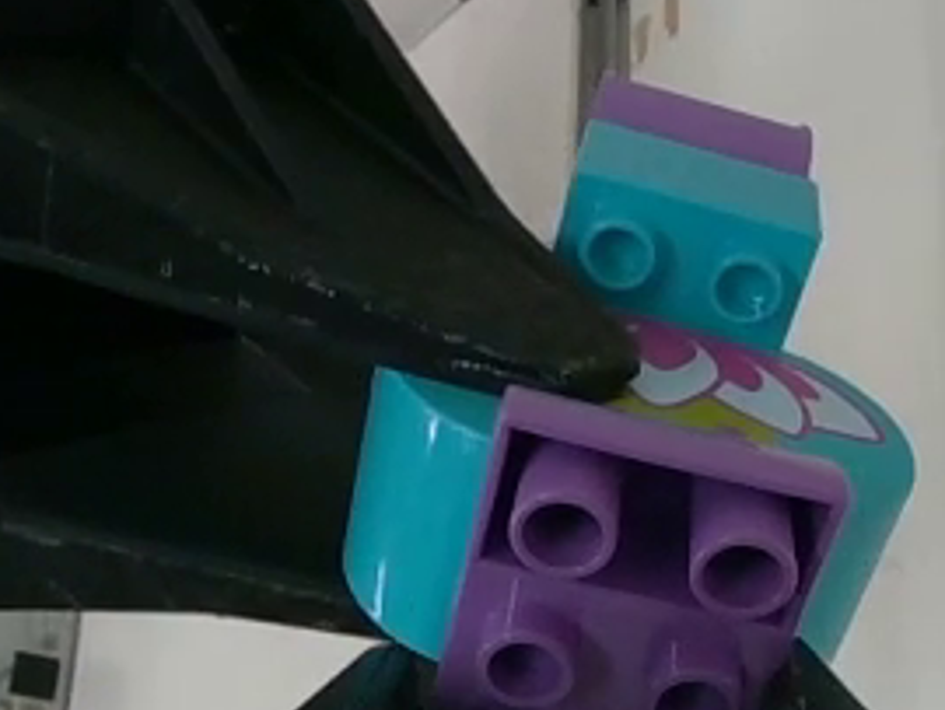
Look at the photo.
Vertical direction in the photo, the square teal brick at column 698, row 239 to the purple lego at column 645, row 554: down.
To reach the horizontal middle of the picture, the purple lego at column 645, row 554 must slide left.
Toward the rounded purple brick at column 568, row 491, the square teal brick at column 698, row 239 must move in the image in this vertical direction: down.
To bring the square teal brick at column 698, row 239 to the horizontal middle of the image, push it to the left.
